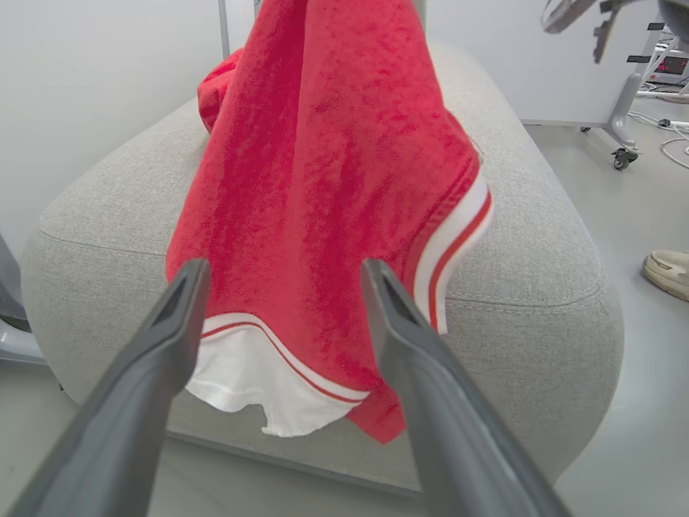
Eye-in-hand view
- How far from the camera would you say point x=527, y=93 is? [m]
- Close to 1.356 m.
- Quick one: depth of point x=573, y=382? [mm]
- 301 mm.
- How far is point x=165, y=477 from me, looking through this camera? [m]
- It's roughly 0.489 m from the lens.
